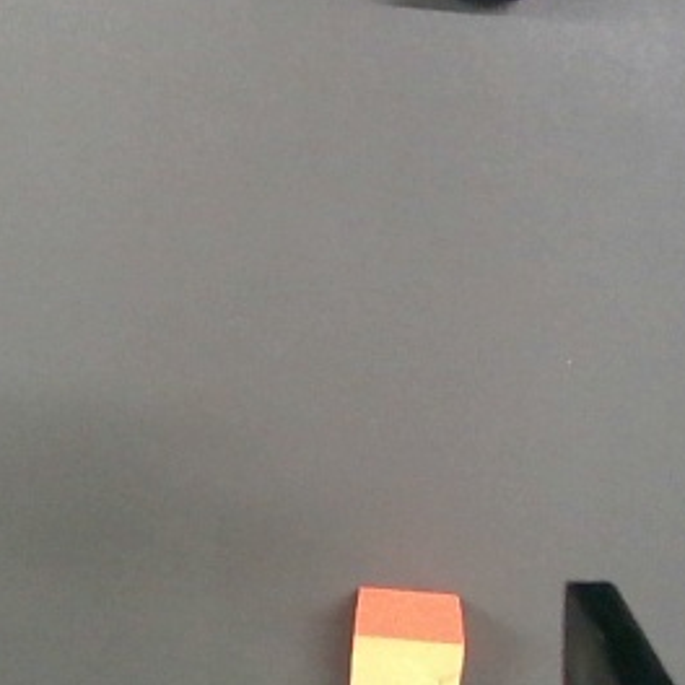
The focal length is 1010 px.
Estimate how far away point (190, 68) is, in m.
0.580
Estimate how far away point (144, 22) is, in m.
0.579
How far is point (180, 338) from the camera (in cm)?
59.9
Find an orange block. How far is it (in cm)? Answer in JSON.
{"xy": [408, 634], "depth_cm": 55.6}
